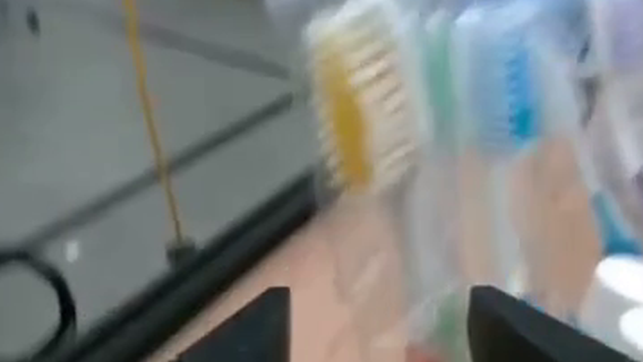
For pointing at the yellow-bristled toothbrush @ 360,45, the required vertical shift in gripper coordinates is up.
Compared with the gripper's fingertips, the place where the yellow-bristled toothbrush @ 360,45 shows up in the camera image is higher.
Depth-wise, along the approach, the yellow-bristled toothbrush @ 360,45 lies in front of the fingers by 1.1 cm.
